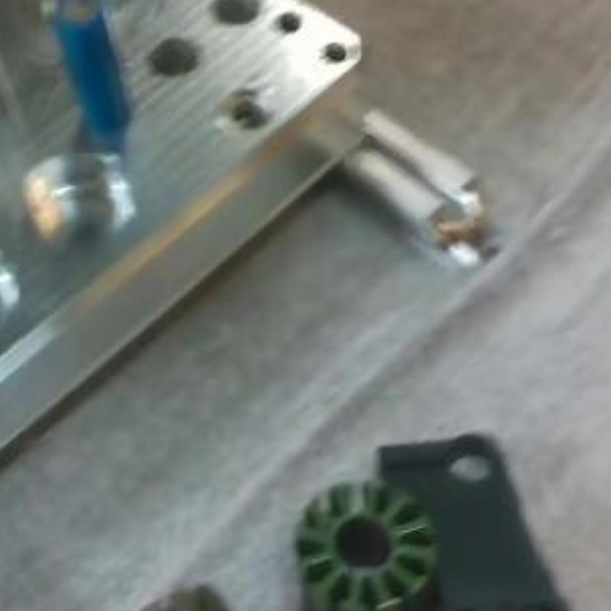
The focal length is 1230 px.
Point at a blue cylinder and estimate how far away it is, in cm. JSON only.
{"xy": [81, 27], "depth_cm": 36.8}
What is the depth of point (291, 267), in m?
0.428
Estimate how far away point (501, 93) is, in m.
0.453
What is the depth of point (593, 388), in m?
0.390
